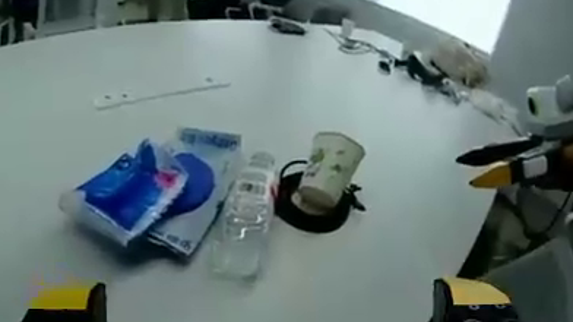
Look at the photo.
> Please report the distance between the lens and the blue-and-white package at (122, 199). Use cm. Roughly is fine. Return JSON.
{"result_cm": 29}
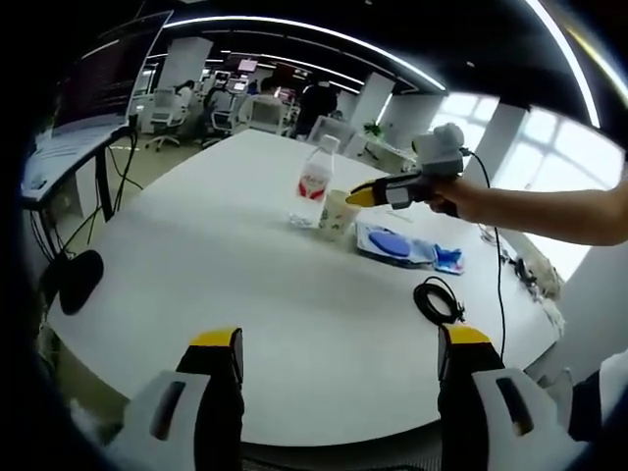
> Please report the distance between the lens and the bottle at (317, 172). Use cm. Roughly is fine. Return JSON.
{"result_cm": 33}
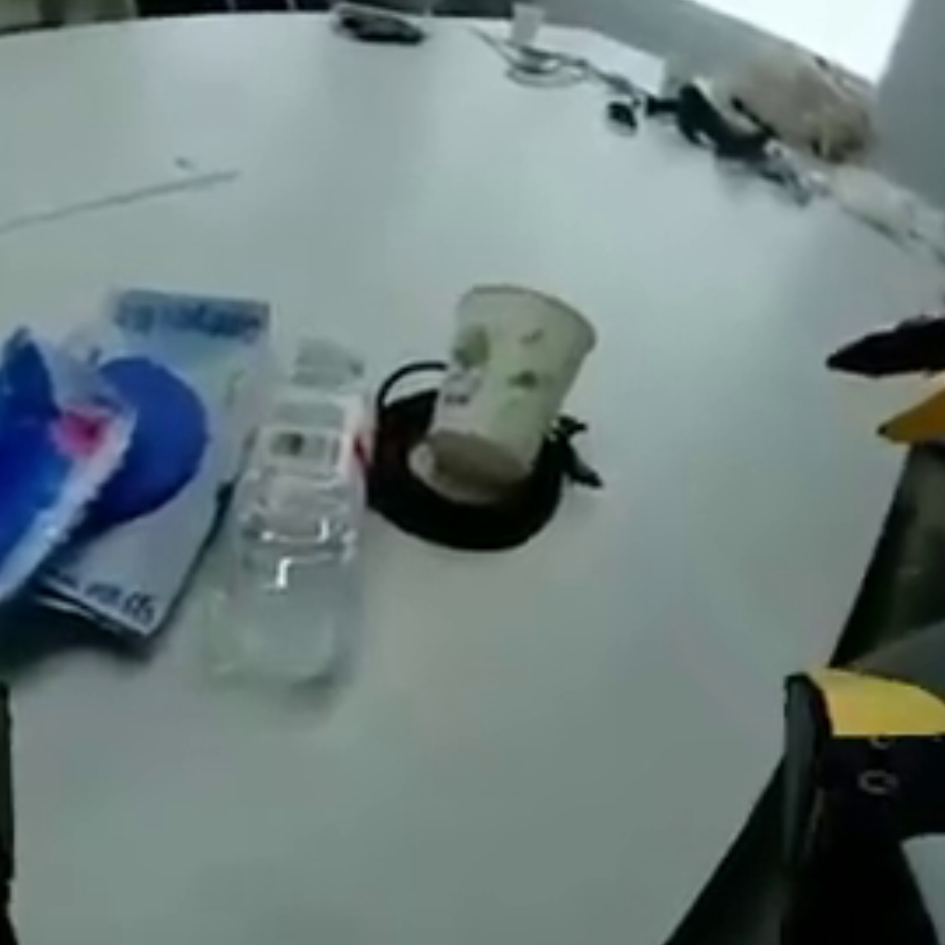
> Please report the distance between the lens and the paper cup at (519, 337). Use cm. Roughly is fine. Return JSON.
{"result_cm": 35}
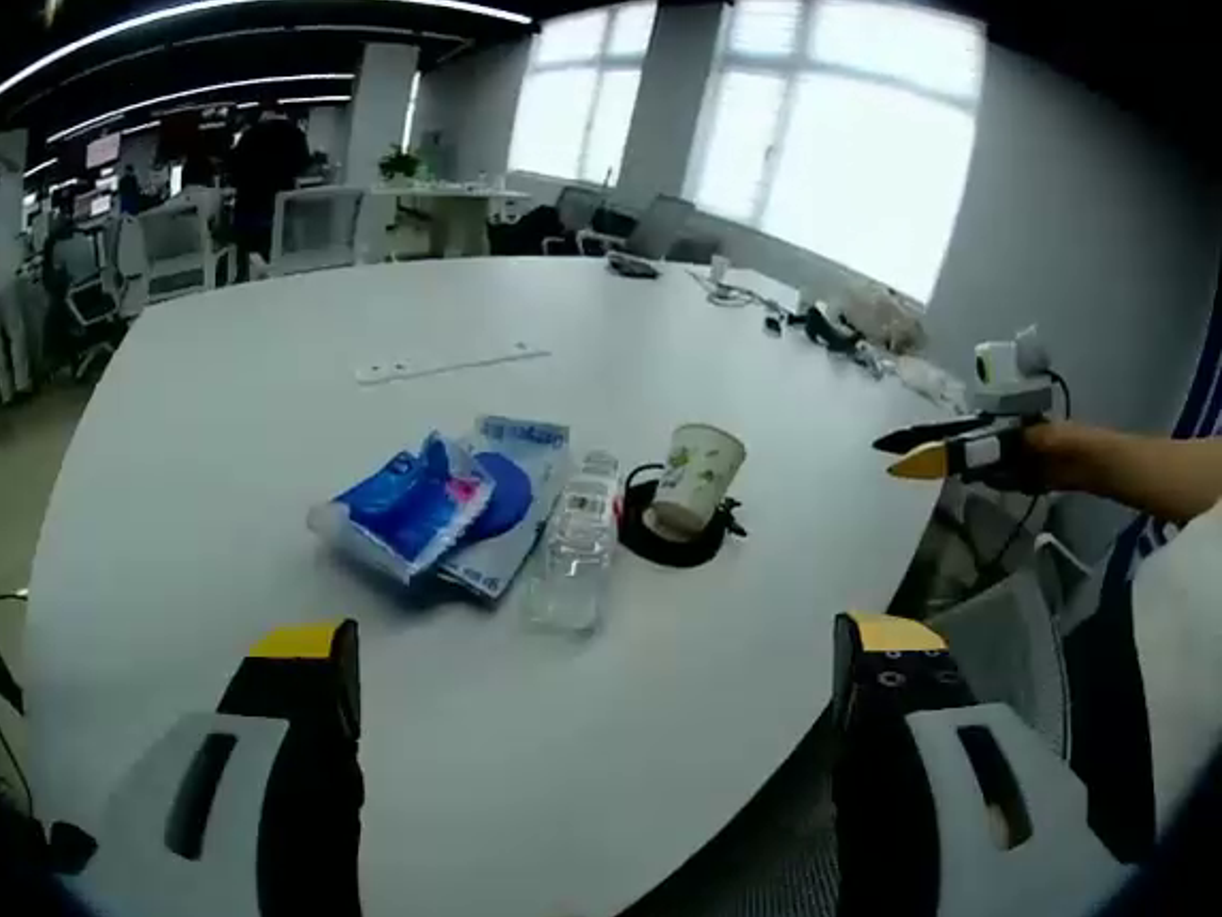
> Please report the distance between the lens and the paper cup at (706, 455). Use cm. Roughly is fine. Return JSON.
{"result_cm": 38}
